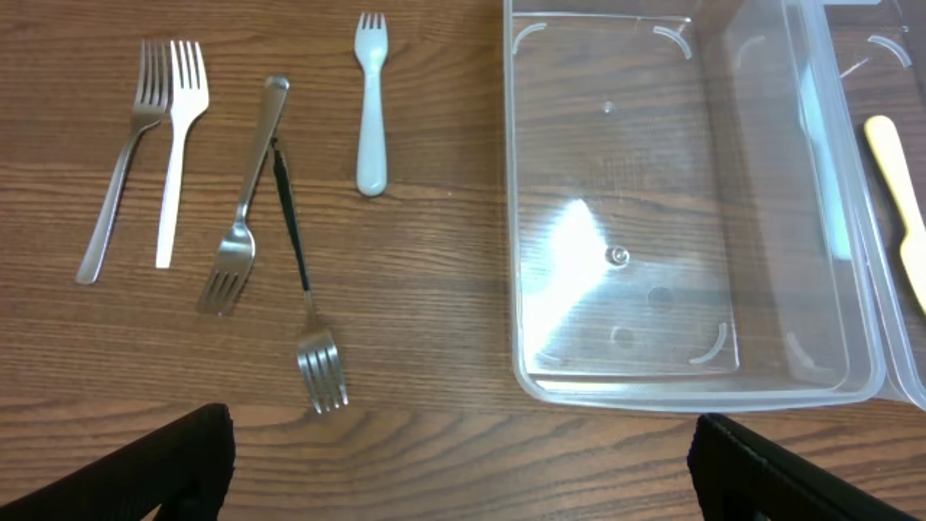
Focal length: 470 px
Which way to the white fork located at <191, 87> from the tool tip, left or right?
Left
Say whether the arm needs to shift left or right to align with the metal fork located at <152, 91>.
Left
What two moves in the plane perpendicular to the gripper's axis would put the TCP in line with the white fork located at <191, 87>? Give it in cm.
20.8 cm to the left, then 3.5 cm up
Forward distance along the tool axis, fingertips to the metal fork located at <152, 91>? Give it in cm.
30.3 cm
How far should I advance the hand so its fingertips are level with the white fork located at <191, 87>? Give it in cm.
30.6 cm
